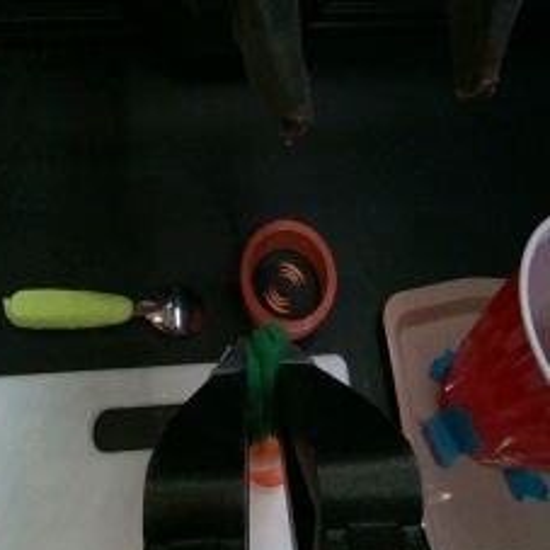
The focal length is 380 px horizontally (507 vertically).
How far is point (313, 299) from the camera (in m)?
0.280
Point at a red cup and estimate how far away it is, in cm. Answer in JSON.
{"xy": [500, 374], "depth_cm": 19.7}
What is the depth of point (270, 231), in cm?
27.6
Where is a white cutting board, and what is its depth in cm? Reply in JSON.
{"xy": [30, 519], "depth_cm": 23.4}
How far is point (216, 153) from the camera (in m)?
0.337
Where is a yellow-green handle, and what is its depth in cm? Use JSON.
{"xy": [37, 308], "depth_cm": 26.7}
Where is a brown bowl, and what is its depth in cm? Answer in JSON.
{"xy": [299, 262], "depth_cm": 28.9}
